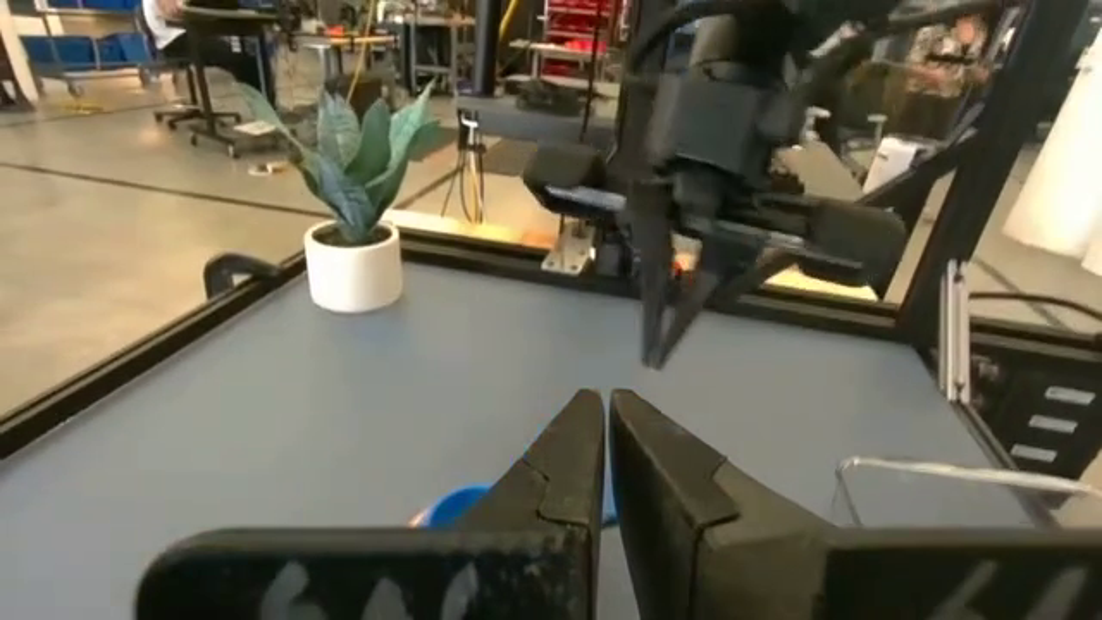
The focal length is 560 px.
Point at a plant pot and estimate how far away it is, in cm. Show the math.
Pixel: (353, 272)
Endpoints: (307, 267), (400, 267)
Span in the image = 400 − 307 = 93 px
Physical span ≈ 9.7 cm
Depth = focal length × physical span ÷ span in the image = 560 × 9.7 ÷ 93 = 58.4 cm
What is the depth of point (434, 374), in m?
0.52
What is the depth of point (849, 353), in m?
0.62
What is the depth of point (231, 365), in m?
0.51
